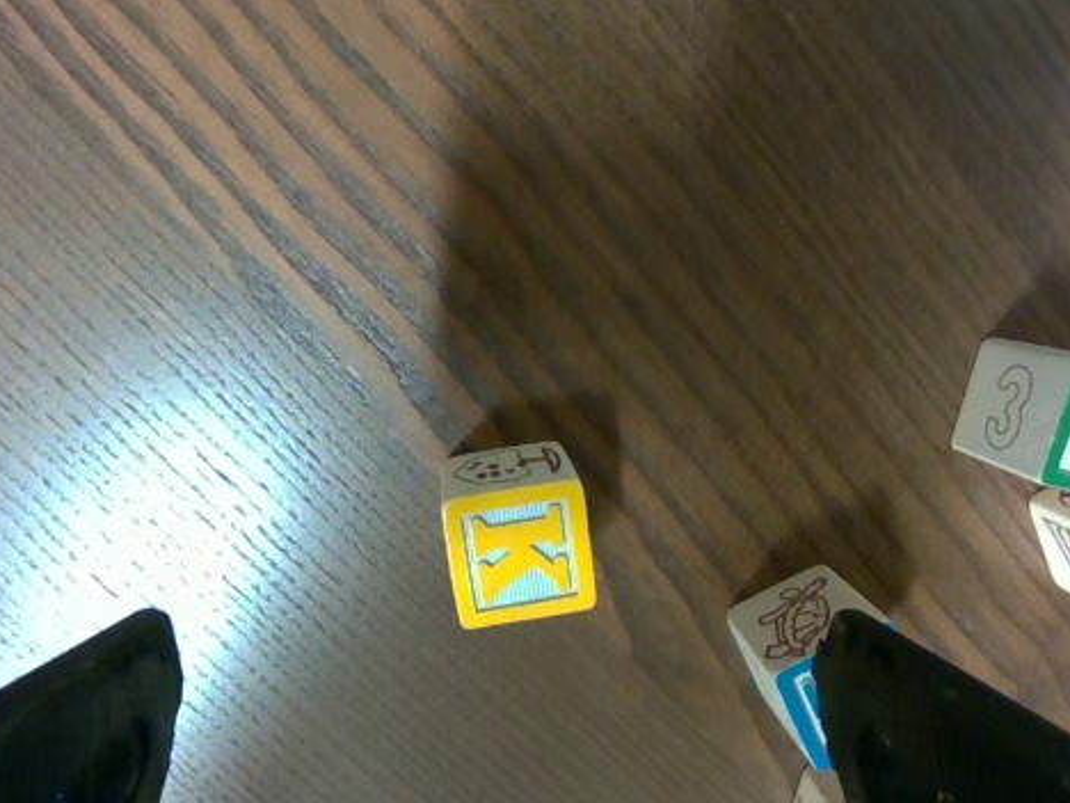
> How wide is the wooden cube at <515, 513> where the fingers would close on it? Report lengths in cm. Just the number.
2.9
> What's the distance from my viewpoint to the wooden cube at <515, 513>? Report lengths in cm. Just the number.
15.4
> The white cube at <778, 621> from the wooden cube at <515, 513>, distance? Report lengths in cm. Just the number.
7.9
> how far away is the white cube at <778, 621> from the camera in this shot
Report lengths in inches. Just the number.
7.2
